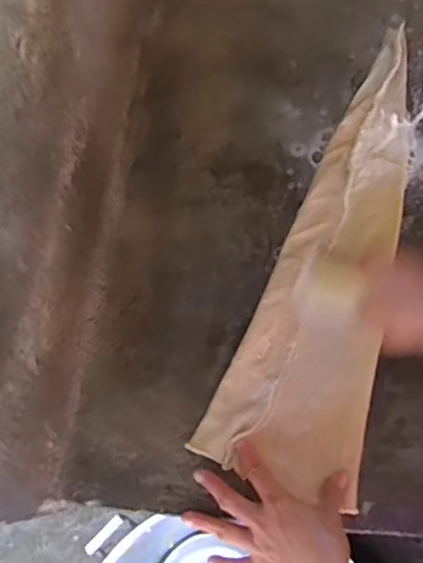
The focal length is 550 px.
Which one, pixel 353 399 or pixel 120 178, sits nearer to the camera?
pixel 353 399

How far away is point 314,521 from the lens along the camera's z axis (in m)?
0.46

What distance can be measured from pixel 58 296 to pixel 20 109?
18.1 centimetres

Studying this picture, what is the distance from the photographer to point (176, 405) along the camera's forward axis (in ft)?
1.87

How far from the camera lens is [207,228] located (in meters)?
0.62

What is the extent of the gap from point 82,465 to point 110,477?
3.1 centimetres

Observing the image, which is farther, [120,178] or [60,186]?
[120,178]

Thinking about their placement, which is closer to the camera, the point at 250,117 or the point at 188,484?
the point at 188,484

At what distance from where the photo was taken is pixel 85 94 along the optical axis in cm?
54.5

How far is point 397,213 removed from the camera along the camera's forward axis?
591 mm

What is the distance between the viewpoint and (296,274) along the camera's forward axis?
22.56 inches

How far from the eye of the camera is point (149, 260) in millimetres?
618

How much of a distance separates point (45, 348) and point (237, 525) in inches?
9.20

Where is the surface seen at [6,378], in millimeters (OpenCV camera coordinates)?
(-156, 74, 447)

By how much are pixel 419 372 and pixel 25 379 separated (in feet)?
1.20

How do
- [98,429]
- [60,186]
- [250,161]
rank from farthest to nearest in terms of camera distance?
[250,161], [98,429], [60,186]

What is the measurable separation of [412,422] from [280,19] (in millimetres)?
508

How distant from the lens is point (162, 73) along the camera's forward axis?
0.68 meters

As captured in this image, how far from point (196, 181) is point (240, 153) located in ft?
0.20

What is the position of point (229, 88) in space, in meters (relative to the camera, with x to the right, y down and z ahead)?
(0.023, -0.235, 0.661)

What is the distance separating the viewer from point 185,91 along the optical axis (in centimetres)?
66.5

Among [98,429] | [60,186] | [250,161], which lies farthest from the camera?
[250,161]

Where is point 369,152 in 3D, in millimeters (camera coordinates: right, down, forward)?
(181, -148, 611)
